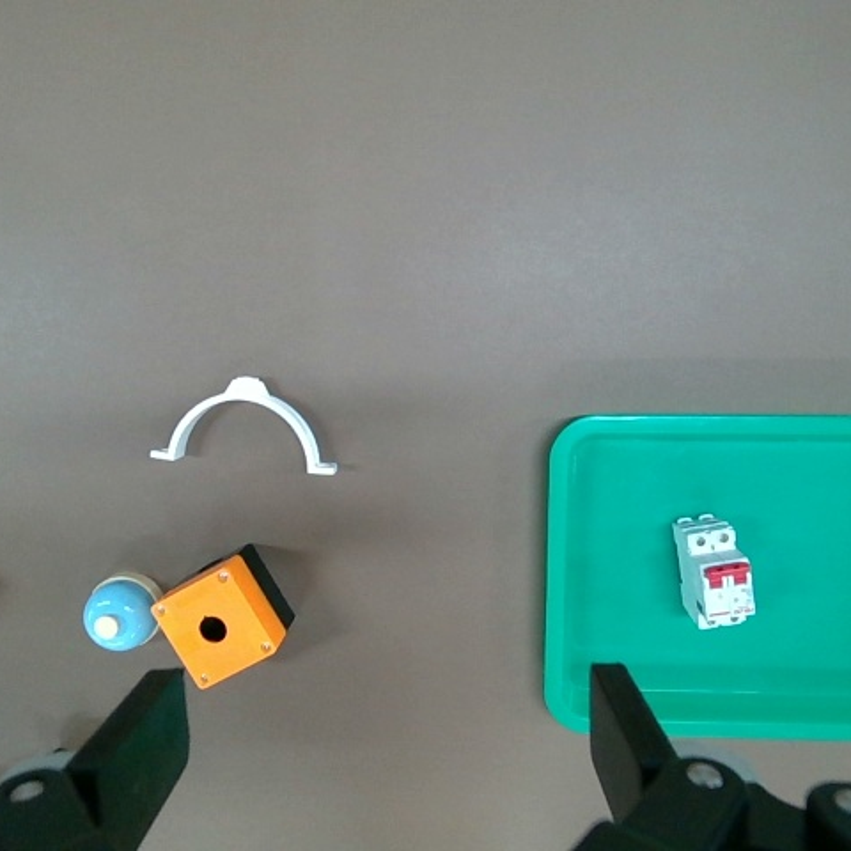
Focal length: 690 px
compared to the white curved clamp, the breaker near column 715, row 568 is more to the right in this shot.
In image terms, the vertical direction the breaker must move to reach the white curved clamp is up.
